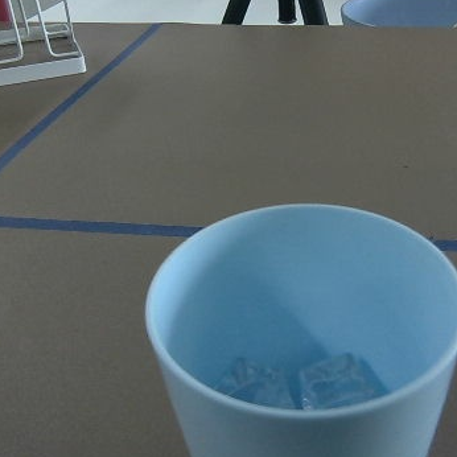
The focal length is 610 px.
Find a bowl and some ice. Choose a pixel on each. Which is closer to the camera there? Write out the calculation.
Bowl: at (423, 7), depth ~ 81.5 cm
Ice: at (337, 382), depth ~ 18.3 cm
Compare the depths: 18.3 < 81.5
Closer to the camera: ice
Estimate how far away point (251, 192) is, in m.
0.360
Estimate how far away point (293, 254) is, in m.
0.183
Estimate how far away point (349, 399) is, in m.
0.178
